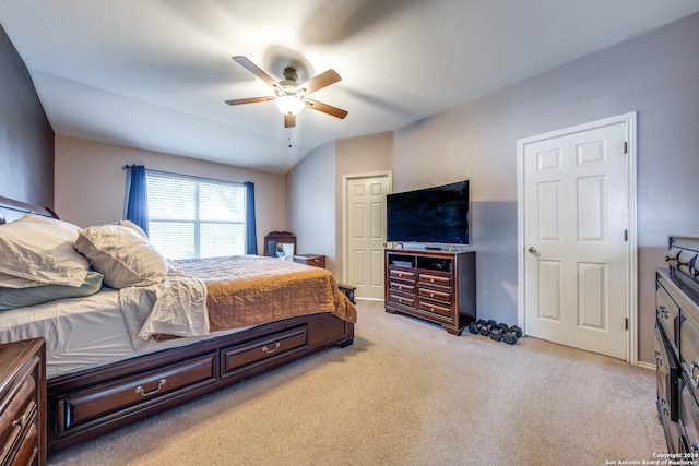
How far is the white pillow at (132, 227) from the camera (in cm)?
221.1
